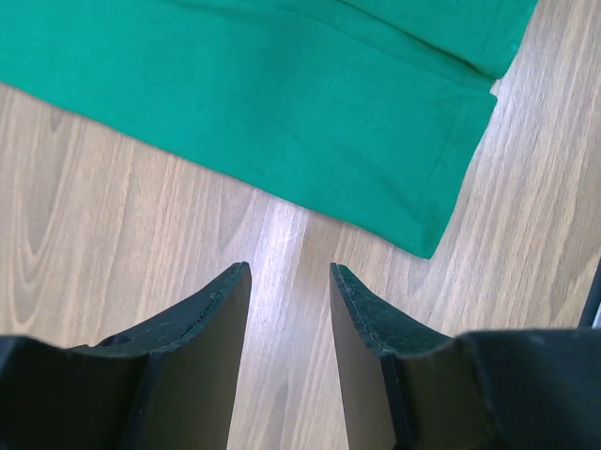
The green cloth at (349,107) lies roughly 14.3 centimetres from the fingertips.
